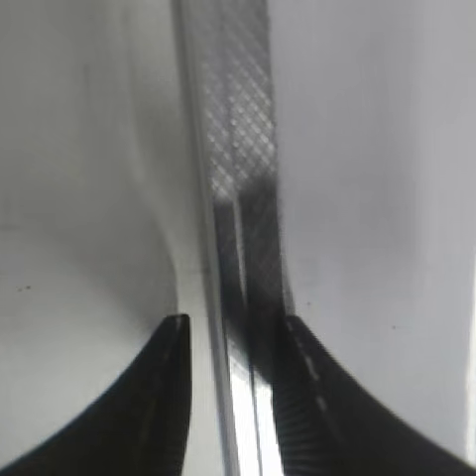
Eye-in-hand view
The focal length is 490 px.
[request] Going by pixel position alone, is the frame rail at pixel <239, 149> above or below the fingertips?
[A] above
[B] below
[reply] [A]
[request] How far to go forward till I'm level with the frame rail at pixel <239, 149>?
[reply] 0.3 in.
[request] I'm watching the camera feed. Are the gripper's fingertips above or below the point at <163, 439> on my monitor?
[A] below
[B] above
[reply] [B]
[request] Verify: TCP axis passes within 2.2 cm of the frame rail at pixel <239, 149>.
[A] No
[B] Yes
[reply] [A]
